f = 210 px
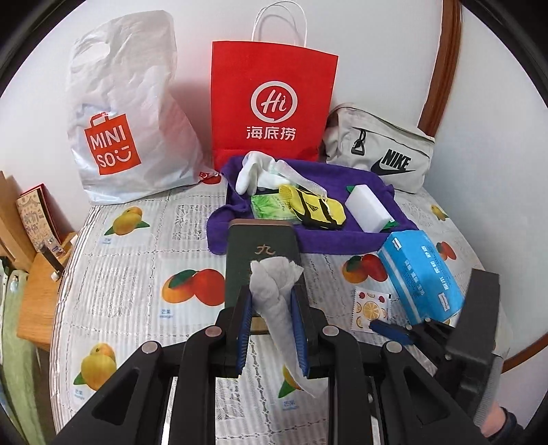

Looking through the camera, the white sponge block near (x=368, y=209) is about 32 cm away.
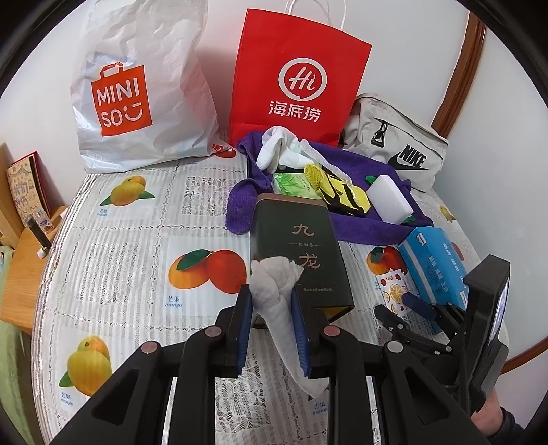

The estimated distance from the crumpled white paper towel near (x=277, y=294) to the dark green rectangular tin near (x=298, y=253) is 6 cm.
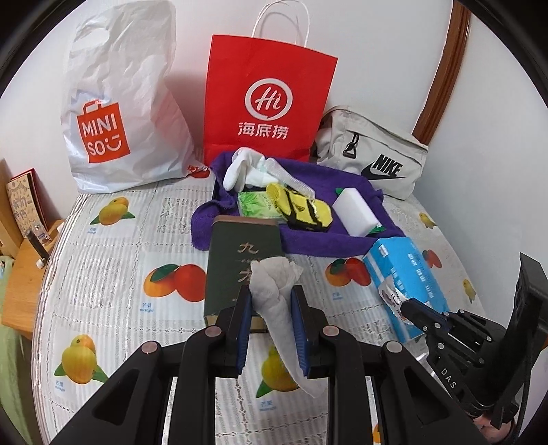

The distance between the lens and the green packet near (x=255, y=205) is 32 cm.
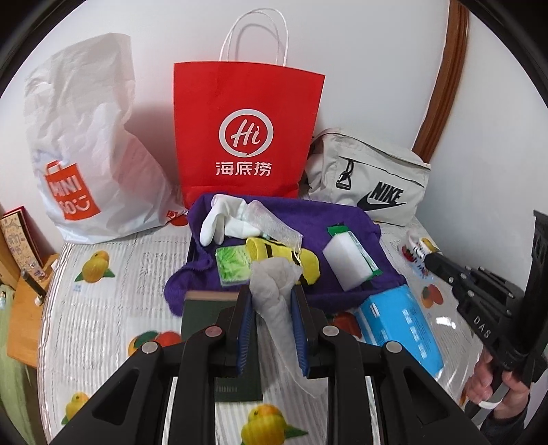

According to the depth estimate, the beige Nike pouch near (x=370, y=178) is 40 cm from the camera.
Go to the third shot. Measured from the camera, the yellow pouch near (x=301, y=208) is 33 cm away.
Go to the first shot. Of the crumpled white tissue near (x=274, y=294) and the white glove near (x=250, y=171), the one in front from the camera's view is the crumpled white tissue.
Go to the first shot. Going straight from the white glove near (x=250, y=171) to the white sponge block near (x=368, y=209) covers 20 cm.
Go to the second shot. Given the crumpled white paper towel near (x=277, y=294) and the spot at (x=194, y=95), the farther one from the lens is the spot at (x=194, y=95).
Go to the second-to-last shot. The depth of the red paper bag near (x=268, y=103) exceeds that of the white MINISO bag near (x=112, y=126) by 12 cm.
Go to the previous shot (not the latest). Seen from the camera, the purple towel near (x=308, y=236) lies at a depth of 29 cm.
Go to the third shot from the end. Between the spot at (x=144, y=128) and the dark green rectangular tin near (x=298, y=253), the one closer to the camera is the dark green rectangular tin near (x=298, y=253).
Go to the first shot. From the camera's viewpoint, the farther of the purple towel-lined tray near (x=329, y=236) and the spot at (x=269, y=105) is the spot at (x=269, y=105).
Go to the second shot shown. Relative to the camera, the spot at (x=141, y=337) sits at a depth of 15 cm.
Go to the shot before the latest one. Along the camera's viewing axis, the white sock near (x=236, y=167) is 31 cm out.
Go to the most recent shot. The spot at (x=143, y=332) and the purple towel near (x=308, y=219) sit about 35 cm from each other.
